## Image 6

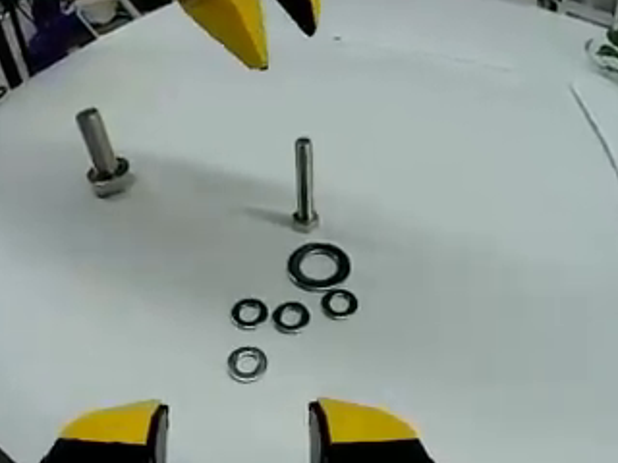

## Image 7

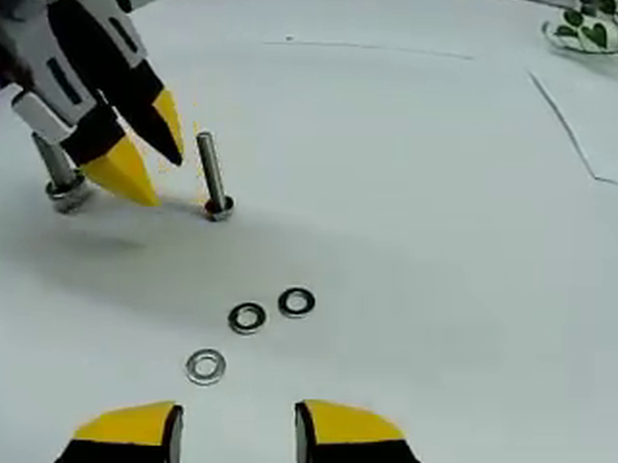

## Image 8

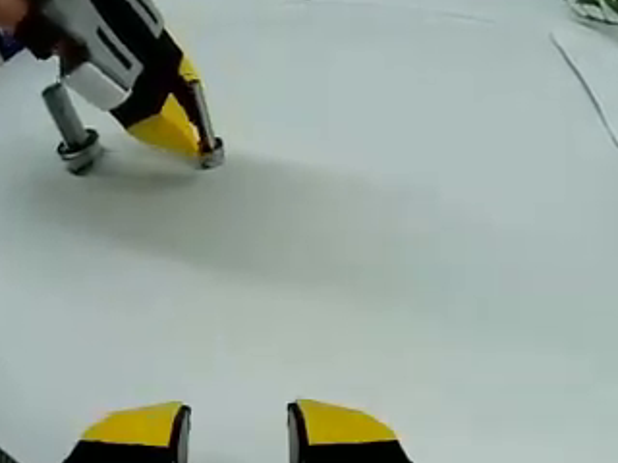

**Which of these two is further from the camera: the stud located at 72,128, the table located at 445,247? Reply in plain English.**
The farther one is the stud.

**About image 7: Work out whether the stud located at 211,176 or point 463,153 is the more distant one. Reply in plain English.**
My answer is point 463,153.

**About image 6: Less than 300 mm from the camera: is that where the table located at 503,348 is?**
Yes

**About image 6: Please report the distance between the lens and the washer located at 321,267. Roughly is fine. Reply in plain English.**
It's about 236 mm away.

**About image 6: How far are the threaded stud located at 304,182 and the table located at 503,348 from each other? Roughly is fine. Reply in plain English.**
Somewhere around 147 mm.

